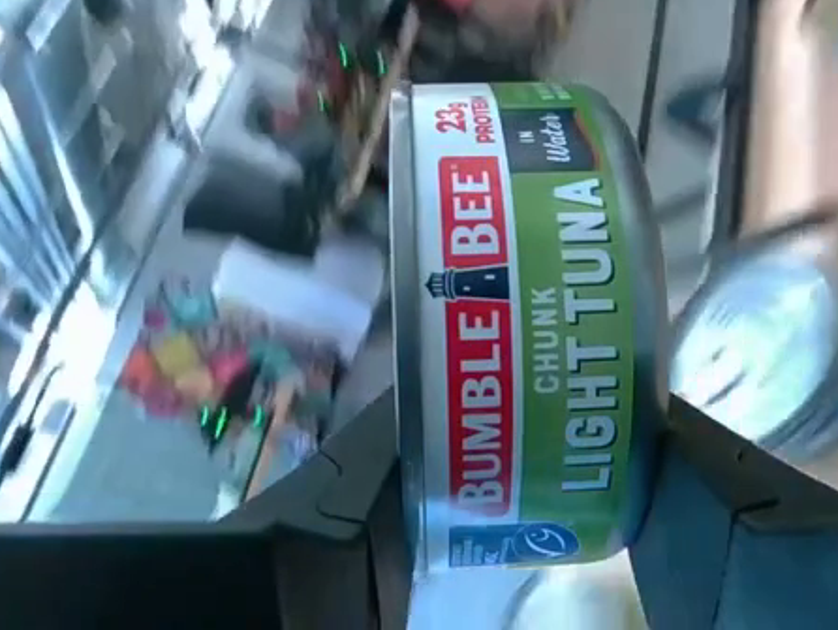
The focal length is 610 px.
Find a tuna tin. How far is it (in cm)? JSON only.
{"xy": [528, 320], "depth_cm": 7.6}
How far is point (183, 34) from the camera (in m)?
3.588
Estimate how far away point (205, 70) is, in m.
3.690
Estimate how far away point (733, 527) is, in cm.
6.1
